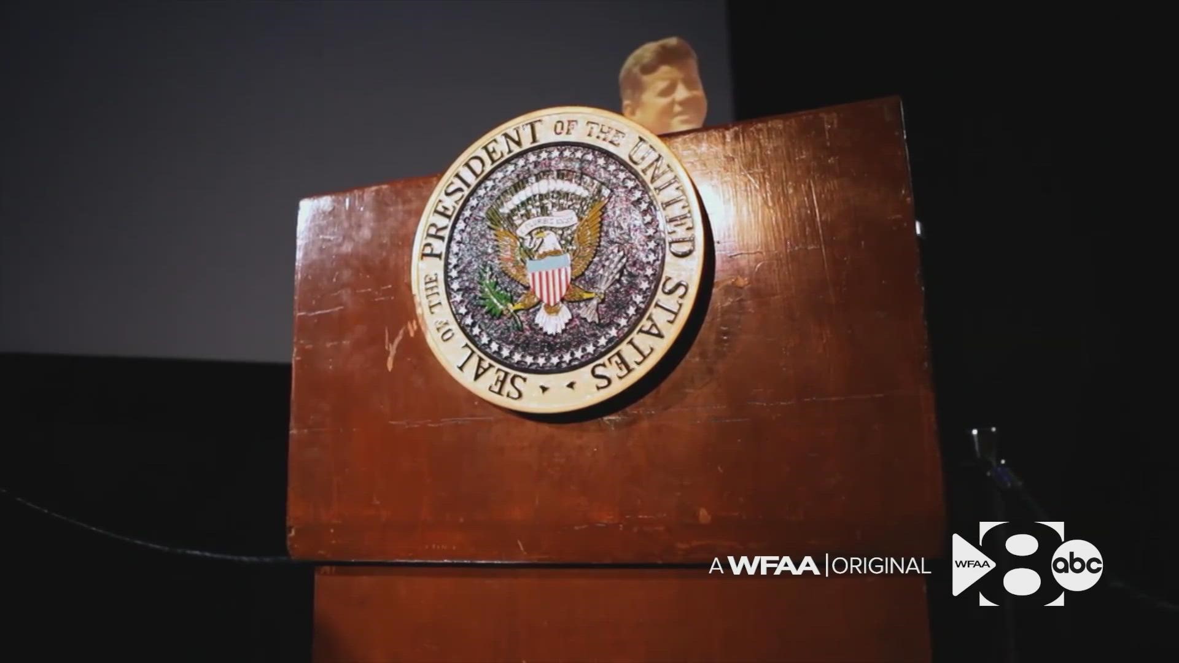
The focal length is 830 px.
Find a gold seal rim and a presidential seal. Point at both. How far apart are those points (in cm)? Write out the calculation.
Gold seal rim: pixel (648, 310), depth ≈ 93.6 cm
Presidential seal: pixel (558, 258), depth ≈ 99.0 cm
Offset in the image plane ≈ 12.0 cm
Depth offset = 99.0 - 93.6 = 5.4 cm
Distance = √(offset in the image plane² + depth offset²) = √(12.0² + 5.4²) = 13.2 cm
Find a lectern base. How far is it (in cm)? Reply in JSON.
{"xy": [616, 615], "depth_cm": 93.8}
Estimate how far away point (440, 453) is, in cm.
102.8
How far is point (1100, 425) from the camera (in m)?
1.409
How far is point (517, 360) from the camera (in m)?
0.983
